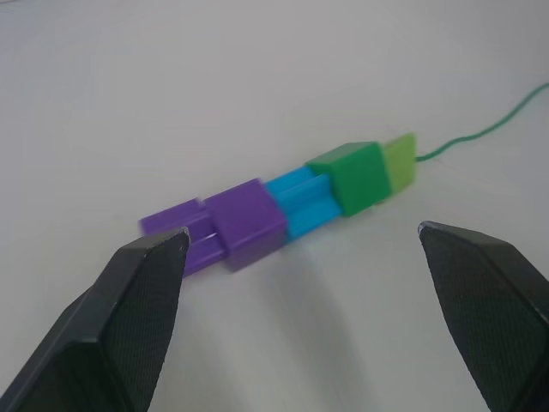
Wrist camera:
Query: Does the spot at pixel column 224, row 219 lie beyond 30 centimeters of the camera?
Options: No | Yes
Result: No
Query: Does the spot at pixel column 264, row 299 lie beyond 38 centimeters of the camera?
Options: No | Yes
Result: No
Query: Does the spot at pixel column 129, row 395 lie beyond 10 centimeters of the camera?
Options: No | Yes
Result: No
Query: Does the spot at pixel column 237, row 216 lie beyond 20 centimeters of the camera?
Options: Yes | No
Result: No
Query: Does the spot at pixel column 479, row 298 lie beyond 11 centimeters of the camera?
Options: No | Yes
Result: No
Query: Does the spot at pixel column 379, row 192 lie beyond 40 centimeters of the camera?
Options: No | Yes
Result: No
